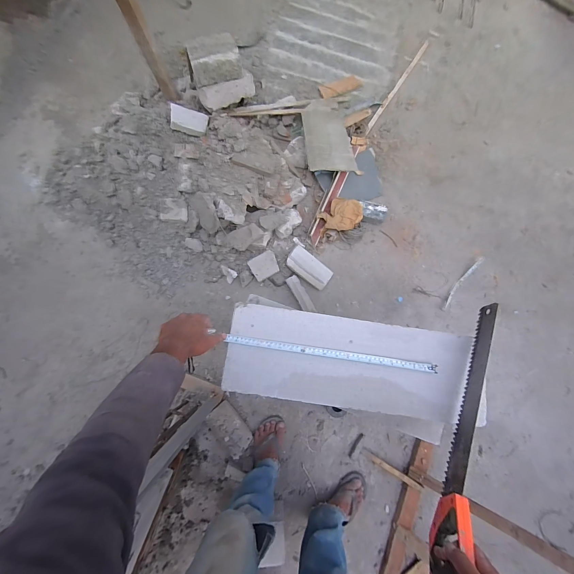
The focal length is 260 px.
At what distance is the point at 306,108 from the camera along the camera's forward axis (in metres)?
1.161

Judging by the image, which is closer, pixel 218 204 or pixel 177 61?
pixel 218 204

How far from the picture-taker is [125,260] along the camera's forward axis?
3.635ft

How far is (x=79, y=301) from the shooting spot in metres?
1.091

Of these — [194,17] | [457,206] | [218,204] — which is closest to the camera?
[218,204]

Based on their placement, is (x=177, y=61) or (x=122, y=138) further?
(x=177, y=61)

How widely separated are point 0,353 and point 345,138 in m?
1.666

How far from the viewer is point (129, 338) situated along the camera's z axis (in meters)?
1.088

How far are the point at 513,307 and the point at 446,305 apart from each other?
276 millimetres

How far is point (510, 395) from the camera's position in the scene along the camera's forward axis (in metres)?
1.061

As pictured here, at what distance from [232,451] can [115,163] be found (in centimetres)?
118.7

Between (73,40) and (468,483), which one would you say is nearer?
(468,483)

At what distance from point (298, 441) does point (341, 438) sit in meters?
0.169

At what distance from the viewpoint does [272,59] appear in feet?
4.286

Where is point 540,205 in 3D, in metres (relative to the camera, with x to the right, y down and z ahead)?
(1.183, -0.380, 1.236)

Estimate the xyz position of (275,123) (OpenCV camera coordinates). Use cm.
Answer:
(-5.2, -74.6, 120.4)

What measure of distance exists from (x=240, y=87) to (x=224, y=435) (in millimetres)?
1297

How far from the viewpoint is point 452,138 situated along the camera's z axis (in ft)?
3.862

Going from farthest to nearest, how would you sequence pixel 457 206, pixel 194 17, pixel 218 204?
pixel 194 17 > pixel 457 206 > pixel 218 204

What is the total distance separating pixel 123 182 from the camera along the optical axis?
3.367 ft

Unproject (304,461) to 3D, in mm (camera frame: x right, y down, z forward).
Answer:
(69, 678, 1028)

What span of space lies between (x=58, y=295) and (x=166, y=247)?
1.625 ft

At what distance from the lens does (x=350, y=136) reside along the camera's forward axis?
1200 mm
